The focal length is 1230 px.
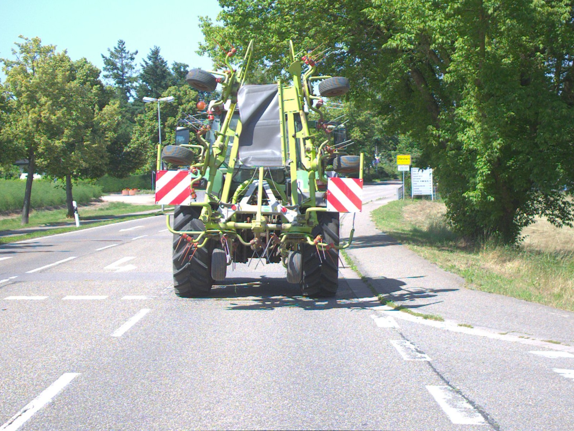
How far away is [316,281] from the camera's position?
16670 mm

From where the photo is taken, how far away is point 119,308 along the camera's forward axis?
15271 mm

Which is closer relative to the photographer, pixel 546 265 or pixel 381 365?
pixel 381 365

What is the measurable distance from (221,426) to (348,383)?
186cm

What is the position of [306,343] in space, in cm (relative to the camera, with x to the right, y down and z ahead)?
(19, 124, 1196)

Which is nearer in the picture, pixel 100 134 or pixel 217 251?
pixel 217 251

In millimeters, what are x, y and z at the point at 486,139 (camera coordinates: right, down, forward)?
(4241, -1597, 26130)

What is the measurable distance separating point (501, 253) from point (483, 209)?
9.95 ft

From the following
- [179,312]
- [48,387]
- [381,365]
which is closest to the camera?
[48,387]

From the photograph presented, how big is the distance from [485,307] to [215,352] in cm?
494

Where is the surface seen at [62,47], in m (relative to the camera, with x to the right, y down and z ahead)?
(-10.66, -7.90, 58.39)

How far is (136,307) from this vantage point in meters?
15.3

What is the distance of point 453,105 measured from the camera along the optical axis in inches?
1237

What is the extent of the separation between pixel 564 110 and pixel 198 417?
1804cm

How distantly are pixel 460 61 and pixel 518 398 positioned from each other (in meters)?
21.0

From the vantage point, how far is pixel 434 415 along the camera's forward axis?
26.7 feet

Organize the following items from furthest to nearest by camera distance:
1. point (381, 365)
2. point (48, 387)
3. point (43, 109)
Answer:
point (43, 109) > point (381, 365) > point (48, 387)

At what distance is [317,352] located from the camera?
37.2ft

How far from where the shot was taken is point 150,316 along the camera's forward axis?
47.3ft

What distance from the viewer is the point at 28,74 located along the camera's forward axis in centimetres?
5725

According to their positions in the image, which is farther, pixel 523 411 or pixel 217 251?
pixel 217 251

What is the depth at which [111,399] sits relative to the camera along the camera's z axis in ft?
28.8

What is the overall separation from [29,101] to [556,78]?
37004mm
